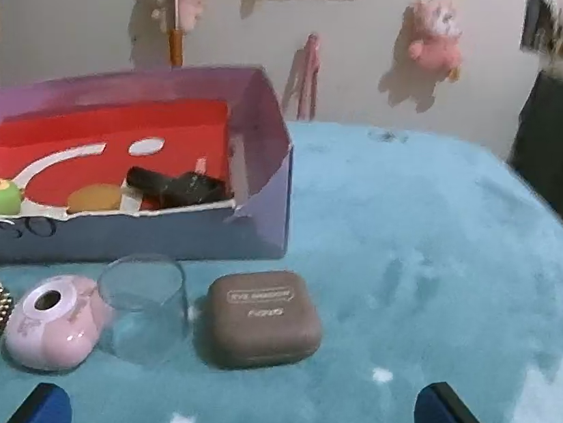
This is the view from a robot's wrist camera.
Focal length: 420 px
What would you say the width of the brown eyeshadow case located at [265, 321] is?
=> approx. 4.6 centimeters
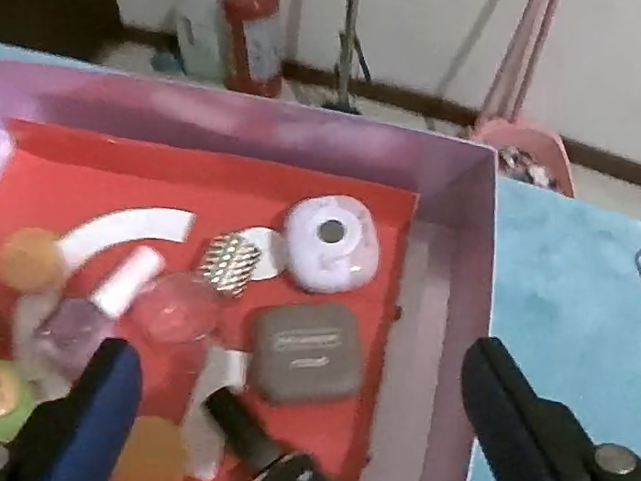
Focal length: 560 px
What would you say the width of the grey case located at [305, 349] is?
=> approx. 4.8 centimeters
